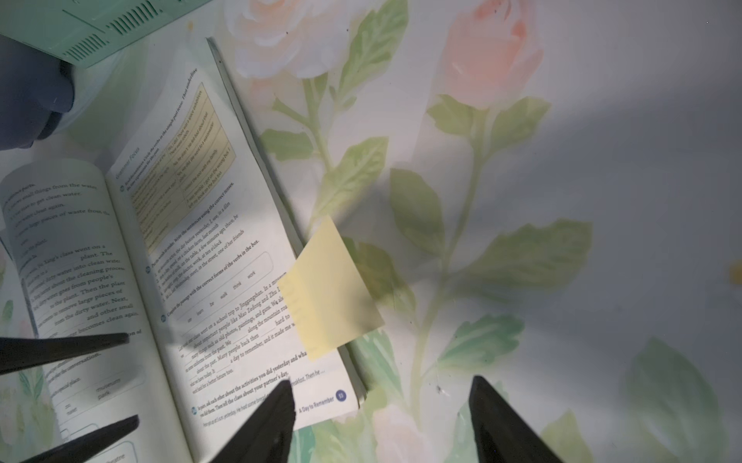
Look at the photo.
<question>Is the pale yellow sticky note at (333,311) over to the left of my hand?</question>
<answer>yep</answer>
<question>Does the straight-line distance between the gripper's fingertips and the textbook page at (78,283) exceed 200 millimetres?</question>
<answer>yep</answer>
